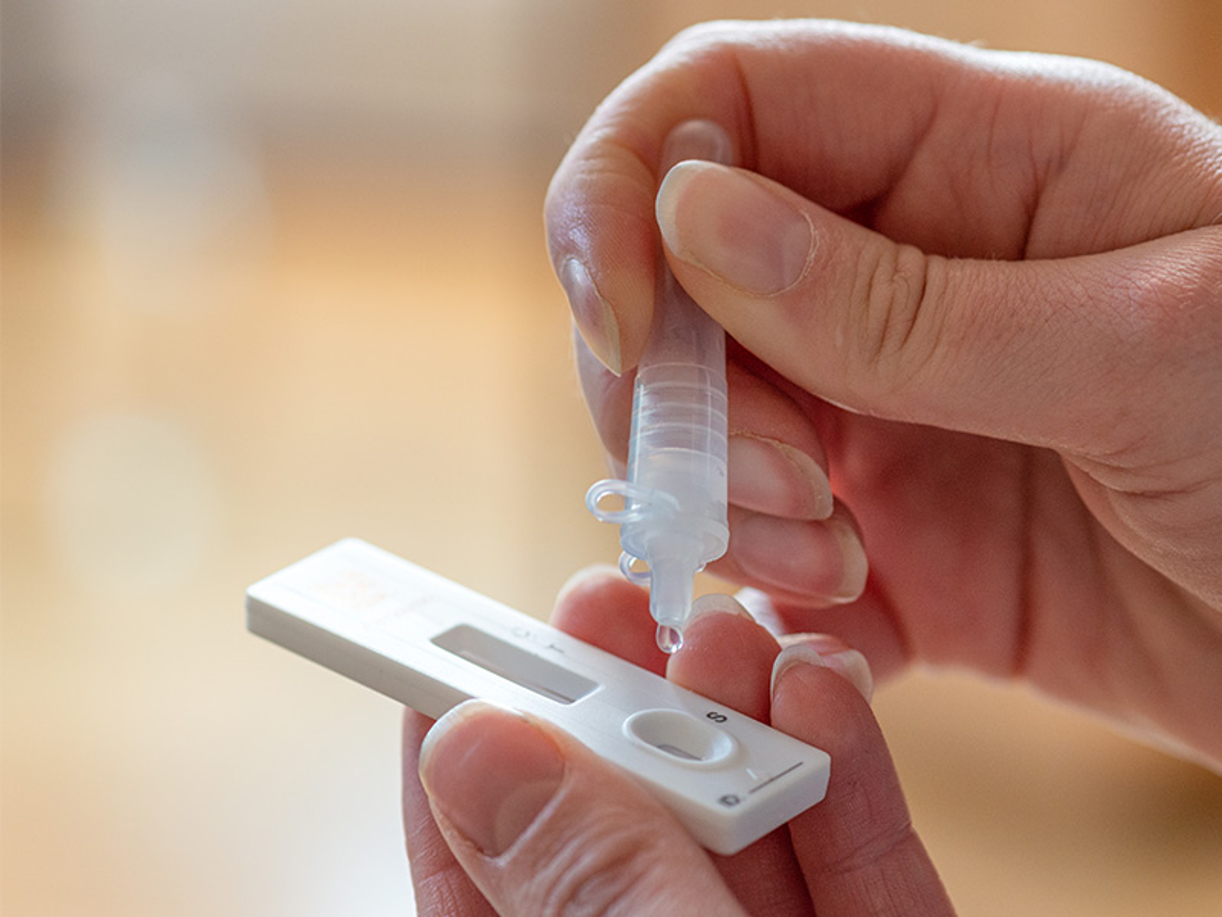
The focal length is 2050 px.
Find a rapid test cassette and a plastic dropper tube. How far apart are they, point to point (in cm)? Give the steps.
Rapid test cassette: at (539, 682), depth ≈ 23.7 cm
Plastic dropper tube: at (677, 437), depth ≈ 22.1 cm
Offset in the image plane ≈ 3.2 cm
Depth offset = 23.7 - 22.1 = 1.6 cm
Distance = sqrt(offset in the image plane^2 + depth offset^2) = sqrt(3.2^2 + 1.6^2) = 3.6 cm
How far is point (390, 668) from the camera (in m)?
0.23
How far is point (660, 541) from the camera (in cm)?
21.3
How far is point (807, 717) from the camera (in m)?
0.22
